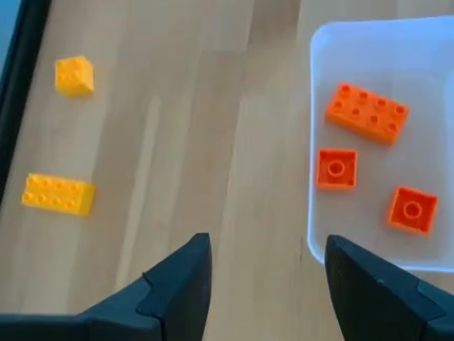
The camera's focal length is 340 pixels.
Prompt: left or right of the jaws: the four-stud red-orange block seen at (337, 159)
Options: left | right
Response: right

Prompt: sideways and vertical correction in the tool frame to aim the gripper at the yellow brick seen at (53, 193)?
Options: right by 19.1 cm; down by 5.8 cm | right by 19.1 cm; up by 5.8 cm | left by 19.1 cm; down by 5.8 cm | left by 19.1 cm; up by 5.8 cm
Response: left by 19.1 cm; down by 5.8 cm

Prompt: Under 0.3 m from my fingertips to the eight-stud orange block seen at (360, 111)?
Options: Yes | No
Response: Yes

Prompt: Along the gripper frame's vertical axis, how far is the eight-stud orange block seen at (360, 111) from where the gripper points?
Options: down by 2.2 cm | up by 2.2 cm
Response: up by 2.2 cm

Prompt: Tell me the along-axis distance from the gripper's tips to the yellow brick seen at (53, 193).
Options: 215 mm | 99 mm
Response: 215 mm

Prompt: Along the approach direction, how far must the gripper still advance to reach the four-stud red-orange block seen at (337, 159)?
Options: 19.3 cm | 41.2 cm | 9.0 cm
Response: 19.3 cm

